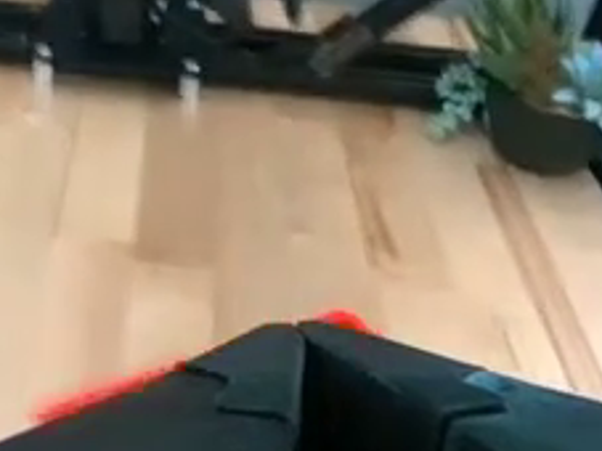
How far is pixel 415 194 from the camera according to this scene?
58.2 centimetres

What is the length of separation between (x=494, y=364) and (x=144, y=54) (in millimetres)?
326

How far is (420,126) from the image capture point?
25.89 inches

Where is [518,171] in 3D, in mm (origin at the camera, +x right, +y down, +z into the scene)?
(154, -39, 633)

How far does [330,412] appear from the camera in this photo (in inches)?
3.46

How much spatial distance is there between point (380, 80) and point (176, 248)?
0.821 feet

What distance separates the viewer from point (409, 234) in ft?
1.790

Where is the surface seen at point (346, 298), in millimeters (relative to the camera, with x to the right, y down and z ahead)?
(24, 41, 487)

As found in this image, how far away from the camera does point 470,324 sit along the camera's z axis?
49.2 centimetres

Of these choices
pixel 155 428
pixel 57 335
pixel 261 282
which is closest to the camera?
pixel 155 428

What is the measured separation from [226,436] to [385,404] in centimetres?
2.0

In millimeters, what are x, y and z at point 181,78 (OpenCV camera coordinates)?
(-87, -106, 614)

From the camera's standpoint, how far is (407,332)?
474 mm

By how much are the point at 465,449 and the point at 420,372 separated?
0.017m

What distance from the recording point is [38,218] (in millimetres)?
482

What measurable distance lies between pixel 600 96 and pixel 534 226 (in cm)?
9.4

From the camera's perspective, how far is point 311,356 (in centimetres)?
9.4

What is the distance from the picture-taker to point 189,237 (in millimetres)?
498

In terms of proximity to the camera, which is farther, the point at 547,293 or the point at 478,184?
the point at 478,184

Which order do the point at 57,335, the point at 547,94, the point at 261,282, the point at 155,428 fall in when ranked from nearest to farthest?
the point at 155,428
the point at 57,335
the point at 261,282
the point at 547,94

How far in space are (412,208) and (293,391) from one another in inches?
19.68

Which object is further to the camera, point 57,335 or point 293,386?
point 57,335

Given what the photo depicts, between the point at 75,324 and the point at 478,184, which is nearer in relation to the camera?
the point at 75,324
